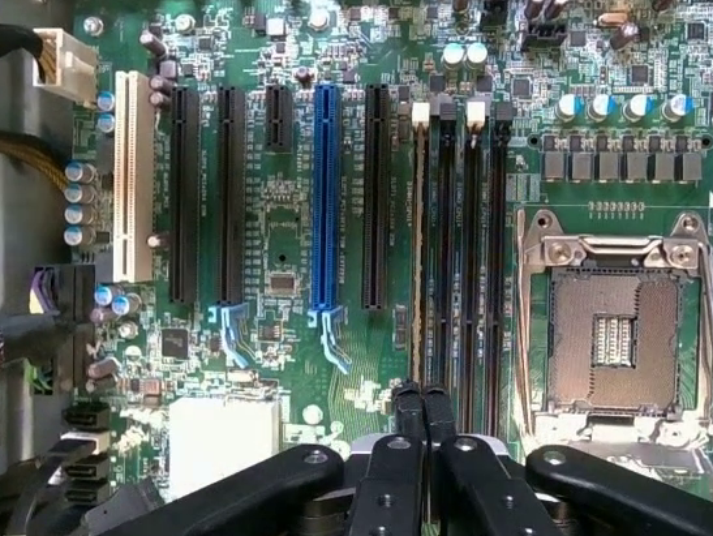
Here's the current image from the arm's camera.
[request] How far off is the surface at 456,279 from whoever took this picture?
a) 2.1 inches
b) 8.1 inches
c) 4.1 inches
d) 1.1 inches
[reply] b) 8.1 inches
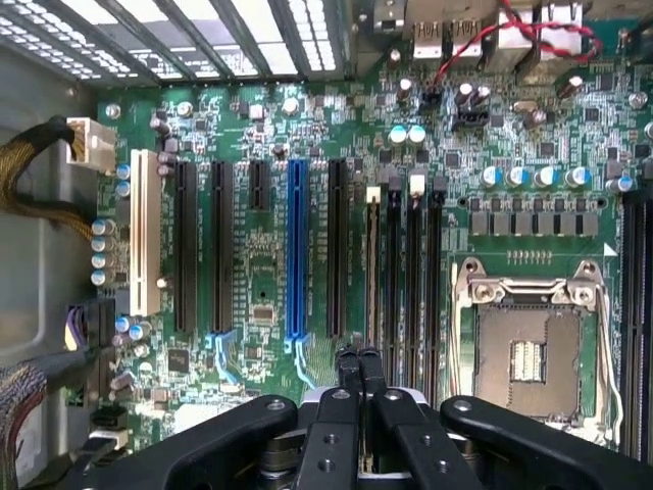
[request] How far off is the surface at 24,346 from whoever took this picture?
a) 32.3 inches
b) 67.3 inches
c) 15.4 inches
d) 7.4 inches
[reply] d) 7.4 inches
